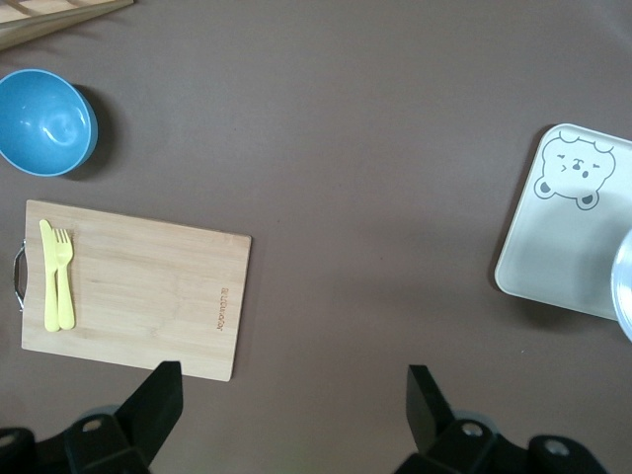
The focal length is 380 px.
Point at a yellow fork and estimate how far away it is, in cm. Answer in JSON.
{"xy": [64, 246], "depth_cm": 56.6}
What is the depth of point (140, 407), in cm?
11.7
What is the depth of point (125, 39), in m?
0.532
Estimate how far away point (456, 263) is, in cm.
59.8
